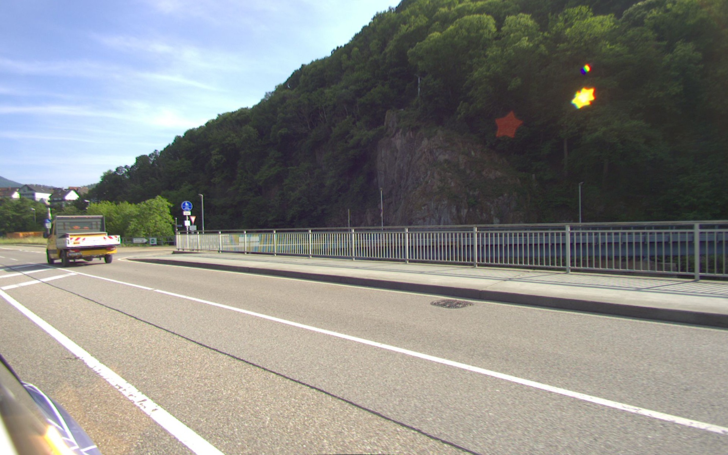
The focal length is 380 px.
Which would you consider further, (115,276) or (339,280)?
(115,276)

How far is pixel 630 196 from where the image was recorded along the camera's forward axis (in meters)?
58.2

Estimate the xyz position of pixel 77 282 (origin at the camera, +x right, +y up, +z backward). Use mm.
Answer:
(-8884, -1738, -11985)

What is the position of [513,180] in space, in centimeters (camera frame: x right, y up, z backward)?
(2611, 749, -6381)

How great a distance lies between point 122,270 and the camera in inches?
622

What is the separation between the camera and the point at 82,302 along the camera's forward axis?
8.42 meters

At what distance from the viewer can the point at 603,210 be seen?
196ft

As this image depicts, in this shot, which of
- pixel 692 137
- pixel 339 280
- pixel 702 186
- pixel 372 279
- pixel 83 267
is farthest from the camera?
pixel 692 137

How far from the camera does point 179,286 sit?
10.3m

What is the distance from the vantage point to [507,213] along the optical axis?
6179cm

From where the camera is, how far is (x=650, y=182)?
5996cm

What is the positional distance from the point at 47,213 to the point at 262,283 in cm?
6870

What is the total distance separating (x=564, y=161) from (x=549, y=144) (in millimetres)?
4225

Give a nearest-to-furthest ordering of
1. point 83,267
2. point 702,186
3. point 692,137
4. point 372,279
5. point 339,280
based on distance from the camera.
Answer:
point 372,279
point 339,280
point 83,267
point 702,186
point 692,137

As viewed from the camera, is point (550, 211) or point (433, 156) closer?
point (550, 211)

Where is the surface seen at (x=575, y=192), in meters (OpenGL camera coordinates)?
(35.80, 5.46, -62.55)

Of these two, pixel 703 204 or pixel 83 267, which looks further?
pixel 703 204

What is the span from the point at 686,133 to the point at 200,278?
3282 inches

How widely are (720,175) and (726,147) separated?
25.9 ft

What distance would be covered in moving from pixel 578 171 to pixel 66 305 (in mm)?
74683

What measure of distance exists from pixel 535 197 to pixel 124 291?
64.5 meters

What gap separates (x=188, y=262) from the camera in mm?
16299

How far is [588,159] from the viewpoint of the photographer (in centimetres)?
5688
